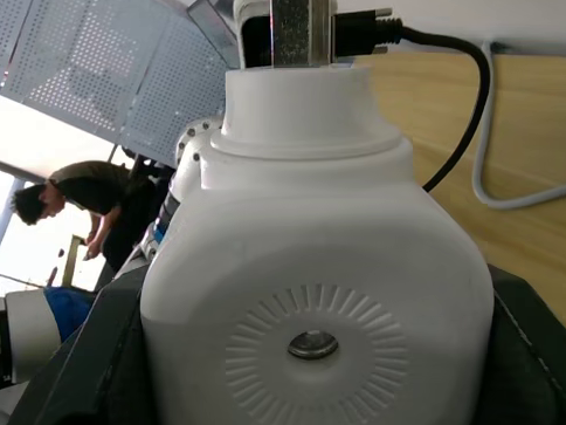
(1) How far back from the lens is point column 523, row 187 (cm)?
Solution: Close to 36.7 centimetres.
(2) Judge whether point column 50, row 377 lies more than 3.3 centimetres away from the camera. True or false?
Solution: true
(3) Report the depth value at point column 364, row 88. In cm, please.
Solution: Maybe 7.2 centimetres.
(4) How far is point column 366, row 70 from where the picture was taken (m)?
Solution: Looks like 0.072 metres.
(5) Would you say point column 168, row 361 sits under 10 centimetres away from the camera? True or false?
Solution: true
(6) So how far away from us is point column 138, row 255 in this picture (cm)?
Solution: It's roughly 35.5 centimetres from the lens.
